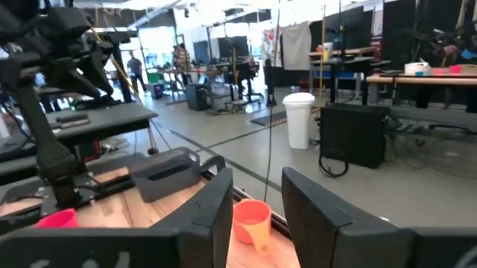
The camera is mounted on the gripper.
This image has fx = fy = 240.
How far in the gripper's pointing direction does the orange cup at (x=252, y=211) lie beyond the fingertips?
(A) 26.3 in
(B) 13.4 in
B
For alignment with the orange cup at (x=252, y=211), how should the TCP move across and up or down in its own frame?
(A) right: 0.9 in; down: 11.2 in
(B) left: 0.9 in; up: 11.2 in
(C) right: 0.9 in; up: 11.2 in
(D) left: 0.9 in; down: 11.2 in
A
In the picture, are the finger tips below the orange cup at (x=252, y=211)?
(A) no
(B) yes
A
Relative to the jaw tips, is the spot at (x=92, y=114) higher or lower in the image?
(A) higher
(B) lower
A
